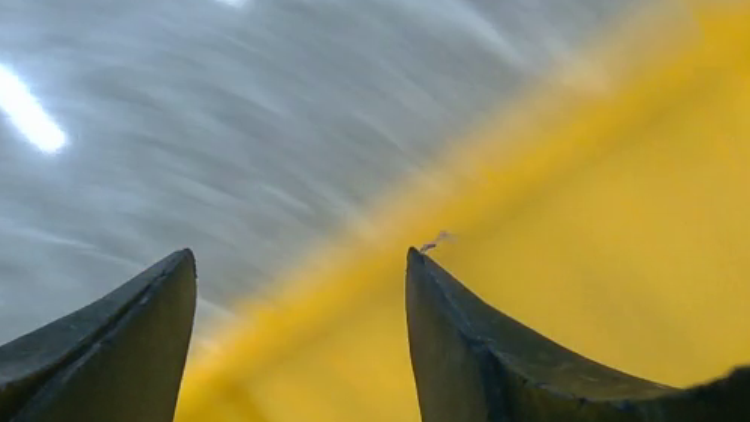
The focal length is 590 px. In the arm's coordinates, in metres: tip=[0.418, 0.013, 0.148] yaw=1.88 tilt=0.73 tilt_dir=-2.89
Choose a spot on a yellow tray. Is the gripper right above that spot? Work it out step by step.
Yellow tray: at (616, 214)
Spot straight below the gripper: (296, 190)
Error right in the image ~ 0.160 m
Error up in the image ~ -0.013 m
Image right, in the arm's axes = (cos(yaw), sin(yaw)) = (cos(1.88), sin(1.88)) = (-0.304, 0.953)
Image up, in the arm's axes = (-sin(yaw), cos(yaw)) = (-0.953, -0.304)
Move = error right * image right + error up * image up = 0.160 * (-0.304, 0.953) + (-0.013) * (-0.953, -0.304) = (-0.036, 0.156) m
Goal = tip + move = (0.418, 0.013) + (-0.036, 0.156) = (0.382, 0.169) m
Distance to move = sqrt((-0.036)**2 + 0.156**2) = 0.160 m
Lined up (within 0.02 m)? 0.160 >= 0.02, so no
